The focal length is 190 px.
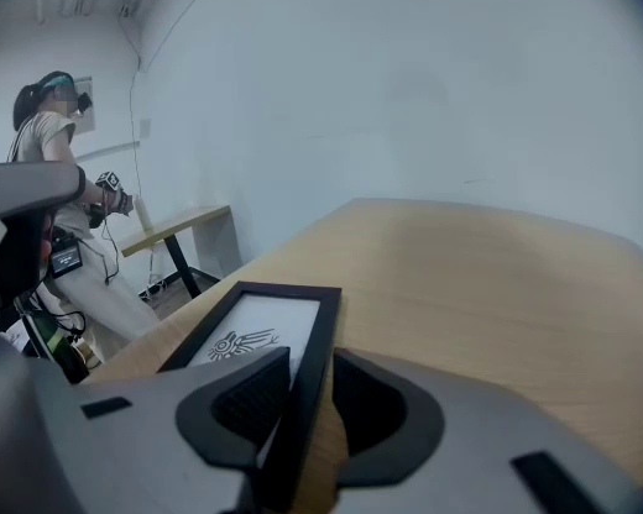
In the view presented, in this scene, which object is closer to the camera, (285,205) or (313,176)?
(313,176)

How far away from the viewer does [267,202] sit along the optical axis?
0.779 meters

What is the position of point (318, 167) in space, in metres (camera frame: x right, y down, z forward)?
(-0.009, -0.306, 0.602)

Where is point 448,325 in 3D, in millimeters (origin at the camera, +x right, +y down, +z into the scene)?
(110, 59, 140)

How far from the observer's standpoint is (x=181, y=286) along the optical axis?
1.514 metres

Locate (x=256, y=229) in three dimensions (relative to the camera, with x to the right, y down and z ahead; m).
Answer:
(-0.321, -0.139, 0.889)

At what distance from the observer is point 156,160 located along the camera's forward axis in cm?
106.5

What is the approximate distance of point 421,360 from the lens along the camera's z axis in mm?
120

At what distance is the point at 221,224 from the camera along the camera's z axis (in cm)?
100.3

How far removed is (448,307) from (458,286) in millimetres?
40

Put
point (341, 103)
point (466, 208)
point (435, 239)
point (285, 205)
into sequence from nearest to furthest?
point (435, 239), point (466, 208), point (341, 103), point (285, 205)

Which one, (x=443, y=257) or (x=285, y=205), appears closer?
(x=443, y=257)

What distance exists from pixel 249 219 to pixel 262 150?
13.64 inches

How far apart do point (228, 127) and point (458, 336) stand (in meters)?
1.003

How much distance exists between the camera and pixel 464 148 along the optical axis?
38.3 centimetres

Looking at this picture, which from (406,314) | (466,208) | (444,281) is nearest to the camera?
(406,314)

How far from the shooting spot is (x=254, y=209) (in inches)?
32.99

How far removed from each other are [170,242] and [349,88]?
3.146 ft

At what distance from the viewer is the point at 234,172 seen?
79.1cm

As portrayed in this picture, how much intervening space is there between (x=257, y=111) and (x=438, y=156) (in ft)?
2.125

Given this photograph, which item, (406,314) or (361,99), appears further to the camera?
(361,99)

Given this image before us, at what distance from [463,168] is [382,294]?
0.472m

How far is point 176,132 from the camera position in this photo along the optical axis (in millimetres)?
852
